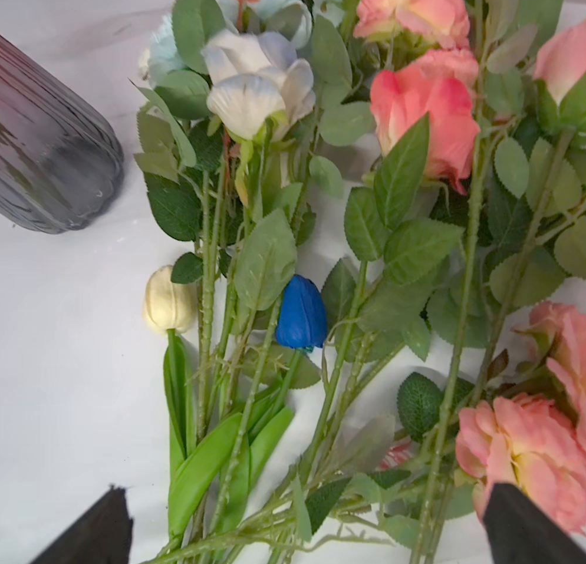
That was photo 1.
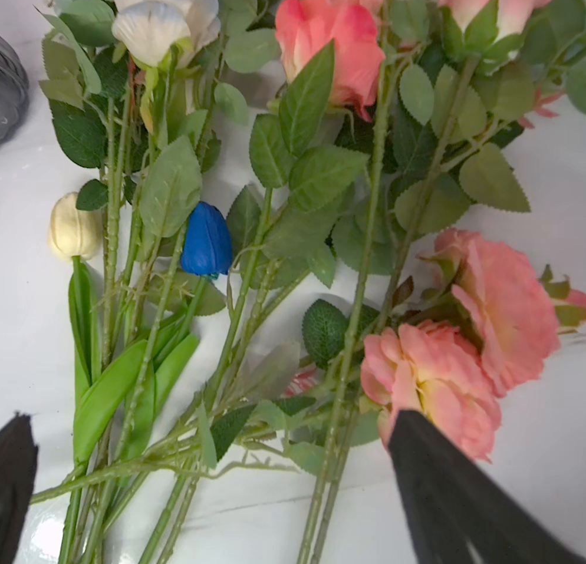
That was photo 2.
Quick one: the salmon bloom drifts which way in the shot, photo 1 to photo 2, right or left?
Left.
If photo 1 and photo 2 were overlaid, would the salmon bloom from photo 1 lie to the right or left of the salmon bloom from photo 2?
Right.
